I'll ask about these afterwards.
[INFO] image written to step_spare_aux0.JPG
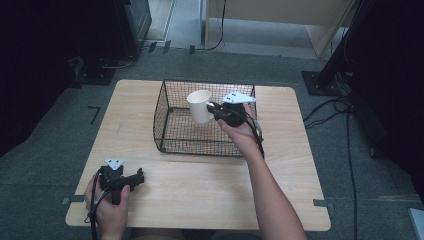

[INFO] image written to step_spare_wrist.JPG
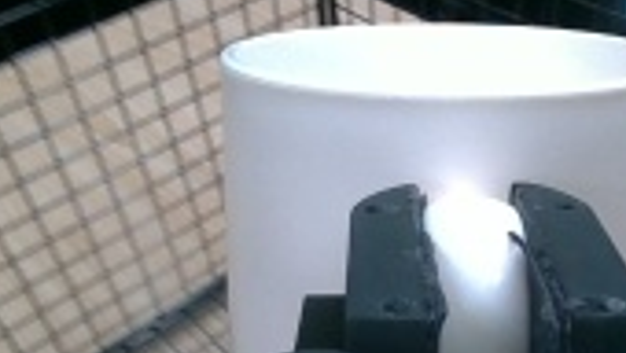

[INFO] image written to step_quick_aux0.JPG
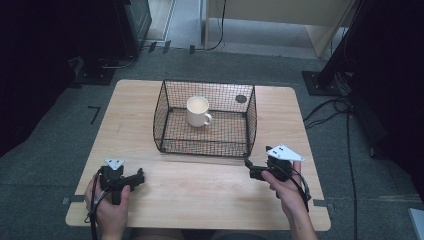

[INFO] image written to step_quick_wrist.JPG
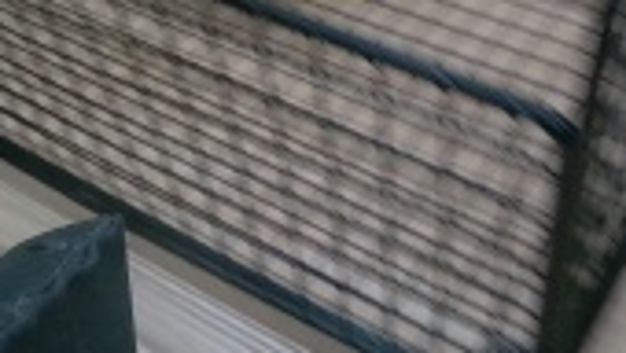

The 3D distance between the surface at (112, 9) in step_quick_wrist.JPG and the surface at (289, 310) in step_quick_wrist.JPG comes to 0.172 metres.
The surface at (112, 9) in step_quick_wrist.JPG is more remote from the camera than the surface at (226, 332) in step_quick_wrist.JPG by 0.112 metres.
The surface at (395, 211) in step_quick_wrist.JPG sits 0.244 metres from the camera.
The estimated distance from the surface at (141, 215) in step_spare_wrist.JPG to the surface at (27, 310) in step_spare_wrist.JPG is 0.067 metres.
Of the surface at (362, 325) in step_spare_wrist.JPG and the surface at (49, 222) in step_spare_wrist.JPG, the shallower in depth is the surface at (362, 325) in step_spare_wrist.JPG.
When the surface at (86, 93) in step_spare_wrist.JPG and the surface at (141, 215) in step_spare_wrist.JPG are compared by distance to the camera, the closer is the surface at (141, 215) in step_spare_wrist.JPG.
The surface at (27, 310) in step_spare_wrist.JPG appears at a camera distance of 0.340 metres.
